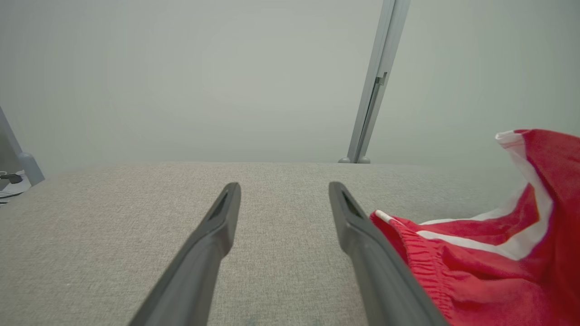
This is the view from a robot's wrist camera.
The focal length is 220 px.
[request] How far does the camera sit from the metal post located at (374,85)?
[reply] 63.6 cm
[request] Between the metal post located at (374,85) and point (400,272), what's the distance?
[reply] 67.2 cm
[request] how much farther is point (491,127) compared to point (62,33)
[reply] 27.2 cm
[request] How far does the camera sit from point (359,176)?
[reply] 36.5 cm
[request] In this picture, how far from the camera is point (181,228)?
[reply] 23.5 cm
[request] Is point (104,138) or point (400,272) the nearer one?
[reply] point (400,272)
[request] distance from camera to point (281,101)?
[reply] 61.8 cm
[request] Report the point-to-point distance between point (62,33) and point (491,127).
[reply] 125.6 cm
